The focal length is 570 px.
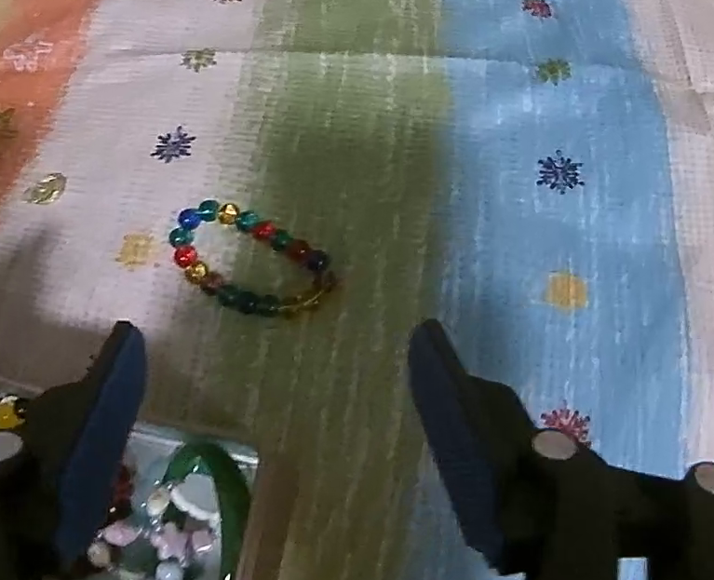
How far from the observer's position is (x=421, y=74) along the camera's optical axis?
280 mm

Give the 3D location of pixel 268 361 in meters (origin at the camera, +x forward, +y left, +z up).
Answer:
(0.235, 0.036, -0.030)

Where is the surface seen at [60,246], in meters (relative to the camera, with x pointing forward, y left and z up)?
(0.255, 0.145, 0.018)

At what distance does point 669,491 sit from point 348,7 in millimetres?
301

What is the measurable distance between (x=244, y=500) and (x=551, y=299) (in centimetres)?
15.0

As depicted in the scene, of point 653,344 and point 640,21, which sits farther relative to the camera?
point 640,21

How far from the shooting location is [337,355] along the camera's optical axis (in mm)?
235

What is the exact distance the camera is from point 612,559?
2.43 inches

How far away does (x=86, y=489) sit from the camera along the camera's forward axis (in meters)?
0.079

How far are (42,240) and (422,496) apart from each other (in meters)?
0.215

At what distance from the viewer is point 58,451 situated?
0.076 metres

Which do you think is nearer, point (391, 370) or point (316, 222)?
point (391, 370)

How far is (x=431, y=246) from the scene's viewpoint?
0.814 feet

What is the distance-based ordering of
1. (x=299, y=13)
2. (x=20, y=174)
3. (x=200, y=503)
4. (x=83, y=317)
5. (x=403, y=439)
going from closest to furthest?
(x=200, y=503)
(x=403, y=439)
(x=83, y=317)
(x=20, y=174)
(x=299, y=13)

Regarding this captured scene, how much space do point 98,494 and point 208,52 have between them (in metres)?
0.273

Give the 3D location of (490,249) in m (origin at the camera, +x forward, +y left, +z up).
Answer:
(0.245, -0.058, 0.017)

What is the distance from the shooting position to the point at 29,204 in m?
0.265

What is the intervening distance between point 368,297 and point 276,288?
40 millimetres

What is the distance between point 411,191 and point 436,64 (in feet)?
0.256

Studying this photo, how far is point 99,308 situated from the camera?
0.800ft

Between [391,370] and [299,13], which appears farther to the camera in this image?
[299,13]

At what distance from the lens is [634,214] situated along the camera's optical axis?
0.246m

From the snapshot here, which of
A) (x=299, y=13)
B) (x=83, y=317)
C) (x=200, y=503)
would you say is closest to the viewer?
(x=200, y=503)
